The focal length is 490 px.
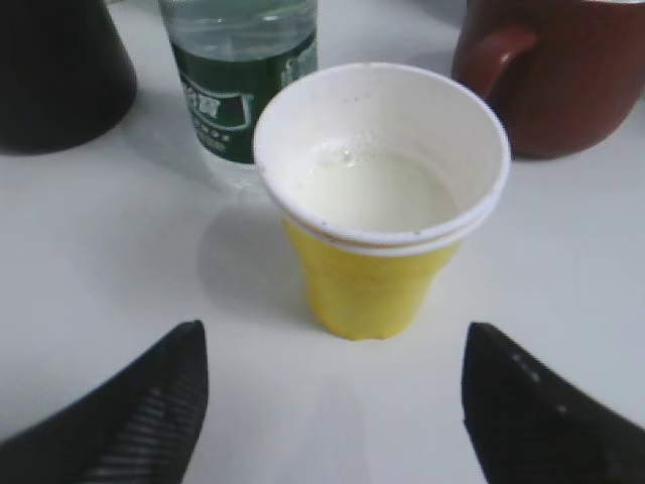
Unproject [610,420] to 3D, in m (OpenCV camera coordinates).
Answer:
(0.043, 0.029, 0.074)

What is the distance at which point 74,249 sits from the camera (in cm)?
21.5

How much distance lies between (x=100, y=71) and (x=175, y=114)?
0.04 metres

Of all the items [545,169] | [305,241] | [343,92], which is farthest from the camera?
[545,169]

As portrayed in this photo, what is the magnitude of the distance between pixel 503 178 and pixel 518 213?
0.10 metres

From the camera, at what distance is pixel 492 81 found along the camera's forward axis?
20.0cm

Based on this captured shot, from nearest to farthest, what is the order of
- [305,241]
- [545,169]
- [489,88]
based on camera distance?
[305,241], [489,88], [545,169]

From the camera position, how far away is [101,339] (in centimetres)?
18.9

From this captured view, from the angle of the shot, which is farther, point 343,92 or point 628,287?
point 628,287

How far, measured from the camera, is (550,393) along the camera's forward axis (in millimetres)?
81

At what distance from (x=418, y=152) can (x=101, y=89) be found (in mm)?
173

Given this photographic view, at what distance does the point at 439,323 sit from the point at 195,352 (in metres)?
0.12

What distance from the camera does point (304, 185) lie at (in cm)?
15.9

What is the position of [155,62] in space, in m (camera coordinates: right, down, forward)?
(-0.100, -0.098, 0.300)

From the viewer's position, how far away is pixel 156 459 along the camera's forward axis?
0.08m

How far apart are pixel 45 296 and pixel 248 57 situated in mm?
124

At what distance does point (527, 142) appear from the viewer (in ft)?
0.77

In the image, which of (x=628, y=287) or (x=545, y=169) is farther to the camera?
(x=545, y=169)

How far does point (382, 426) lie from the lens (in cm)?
16.9

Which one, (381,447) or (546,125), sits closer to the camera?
(381,447)

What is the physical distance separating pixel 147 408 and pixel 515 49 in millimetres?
189

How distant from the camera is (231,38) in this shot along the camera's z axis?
17.2cm

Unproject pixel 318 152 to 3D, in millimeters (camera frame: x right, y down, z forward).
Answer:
(-1, -24, 164)
